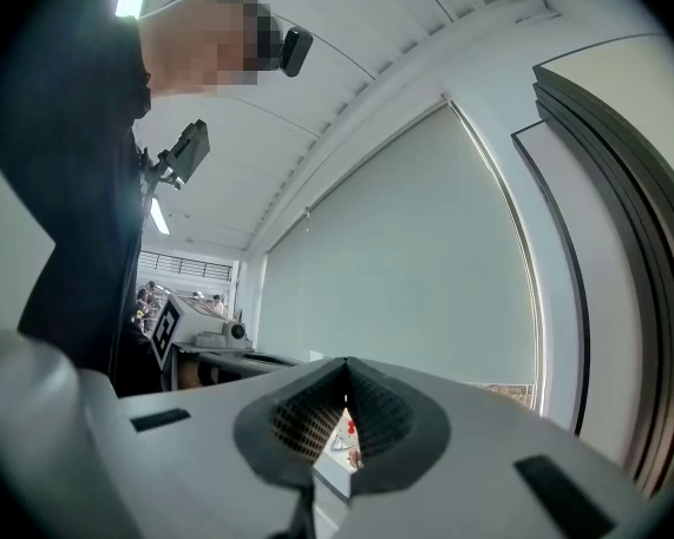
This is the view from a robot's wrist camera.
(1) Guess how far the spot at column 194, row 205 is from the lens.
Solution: approx. 2.37m
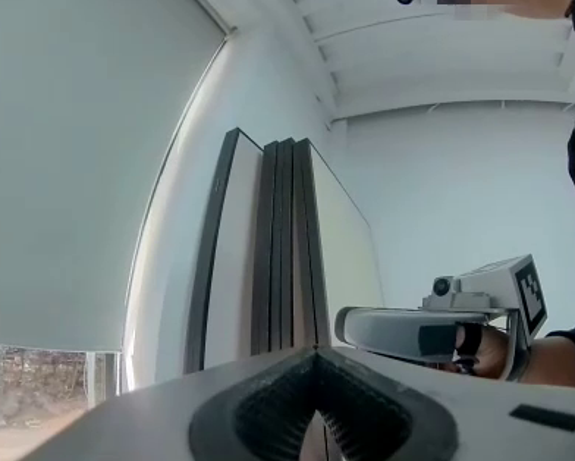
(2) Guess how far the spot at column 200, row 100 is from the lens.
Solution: approx. 0.87m
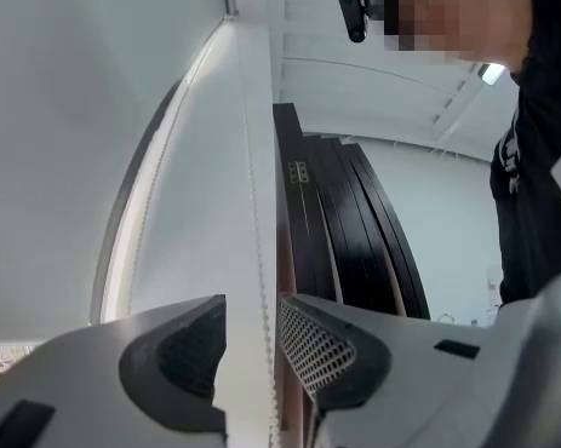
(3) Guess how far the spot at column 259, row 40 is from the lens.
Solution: approx. 0.51m
